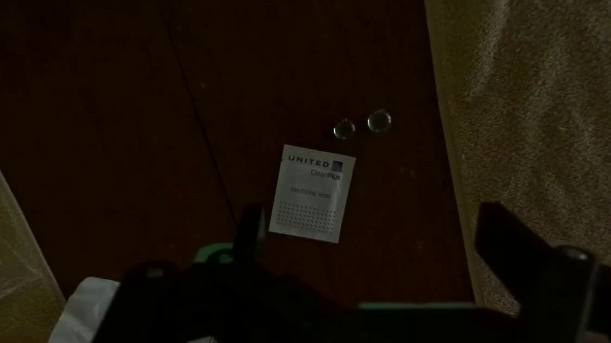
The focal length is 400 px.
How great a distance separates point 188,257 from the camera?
0.364m

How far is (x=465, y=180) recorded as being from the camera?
1.185 ft

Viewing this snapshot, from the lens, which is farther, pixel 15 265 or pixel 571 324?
pixel 15 265

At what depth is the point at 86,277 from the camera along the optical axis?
0.357 metres

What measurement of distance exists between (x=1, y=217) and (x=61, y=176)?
61mm

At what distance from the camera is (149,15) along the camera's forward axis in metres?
0.327

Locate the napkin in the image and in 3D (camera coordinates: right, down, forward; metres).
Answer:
[82, 314], at (-0.192, 0.124, 0.342)

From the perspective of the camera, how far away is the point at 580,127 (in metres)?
0.357

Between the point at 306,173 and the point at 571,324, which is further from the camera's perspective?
the point at 306,173

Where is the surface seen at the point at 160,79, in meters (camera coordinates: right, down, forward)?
(-0.124, -0.079, 0.337)

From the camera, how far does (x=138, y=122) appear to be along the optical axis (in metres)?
0.342

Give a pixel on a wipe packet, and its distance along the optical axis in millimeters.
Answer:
[311,194], 357 millimeters

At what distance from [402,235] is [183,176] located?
206mm

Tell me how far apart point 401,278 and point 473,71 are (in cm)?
19.7

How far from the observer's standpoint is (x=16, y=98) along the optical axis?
0.331m

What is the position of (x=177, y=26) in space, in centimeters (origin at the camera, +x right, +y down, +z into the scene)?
(-10.8, -12.2, 33.0)

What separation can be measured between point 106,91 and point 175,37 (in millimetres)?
76

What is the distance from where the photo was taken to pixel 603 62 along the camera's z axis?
349mm

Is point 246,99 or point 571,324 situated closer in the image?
point 571,324
